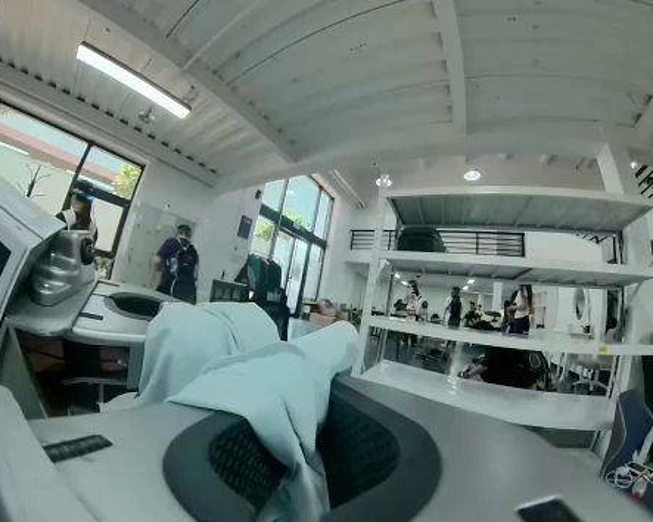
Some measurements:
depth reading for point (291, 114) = 7 feet
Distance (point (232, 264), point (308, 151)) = 9 feet
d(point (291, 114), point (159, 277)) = 8 feet
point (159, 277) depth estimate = 7 feet
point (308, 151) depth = 8 feet
